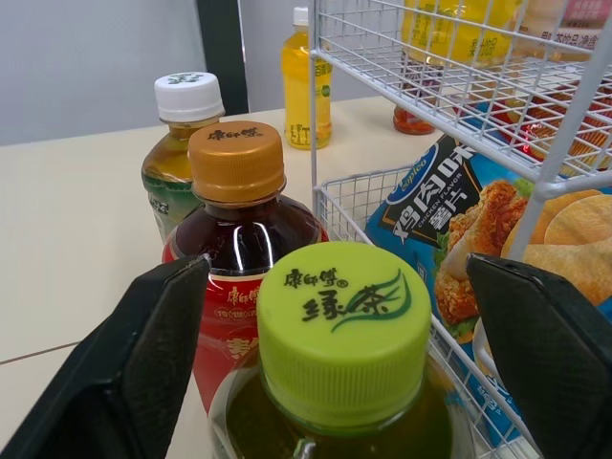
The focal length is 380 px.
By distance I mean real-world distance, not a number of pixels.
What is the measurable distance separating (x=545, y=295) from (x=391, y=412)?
0.036 metres

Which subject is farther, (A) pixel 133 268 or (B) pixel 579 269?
(A) pixel 133 268

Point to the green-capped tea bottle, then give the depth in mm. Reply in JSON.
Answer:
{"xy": [343, 320], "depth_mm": 63}

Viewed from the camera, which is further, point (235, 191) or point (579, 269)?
point (579, 269)

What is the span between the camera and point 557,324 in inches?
2.60

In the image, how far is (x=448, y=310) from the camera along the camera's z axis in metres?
0.209

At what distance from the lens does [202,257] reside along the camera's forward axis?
93 millimetres

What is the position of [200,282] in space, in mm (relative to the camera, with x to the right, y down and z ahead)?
(-26, 13, 91)

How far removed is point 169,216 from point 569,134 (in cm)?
18.3

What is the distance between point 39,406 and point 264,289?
3.9cm

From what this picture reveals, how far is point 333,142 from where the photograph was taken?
0.509 m

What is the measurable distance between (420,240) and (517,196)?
62 millimetres

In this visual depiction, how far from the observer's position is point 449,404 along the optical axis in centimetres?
8.2

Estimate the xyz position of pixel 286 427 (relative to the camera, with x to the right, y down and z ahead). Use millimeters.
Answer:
(-4, 38, 71)

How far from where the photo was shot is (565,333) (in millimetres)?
64

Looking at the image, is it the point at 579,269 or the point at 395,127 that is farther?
the point at 395,127

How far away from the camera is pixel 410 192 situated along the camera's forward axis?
0.831 ft

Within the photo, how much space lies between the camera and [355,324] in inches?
2.46
